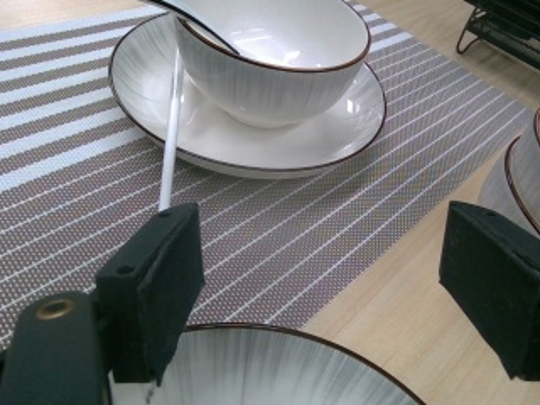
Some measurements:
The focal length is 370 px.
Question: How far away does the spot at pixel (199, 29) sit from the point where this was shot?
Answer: 19.2 cm

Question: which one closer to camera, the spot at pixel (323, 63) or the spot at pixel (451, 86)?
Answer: the spot at pixel (323, 63)

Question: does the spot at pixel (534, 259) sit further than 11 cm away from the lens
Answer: no

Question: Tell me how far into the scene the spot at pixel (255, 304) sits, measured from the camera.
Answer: 18.0 cm

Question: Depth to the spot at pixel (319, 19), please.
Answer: 24.6 cm

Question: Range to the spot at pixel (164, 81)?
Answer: 26.0 cm

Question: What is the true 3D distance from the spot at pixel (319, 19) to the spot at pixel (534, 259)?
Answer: 22.6 cm

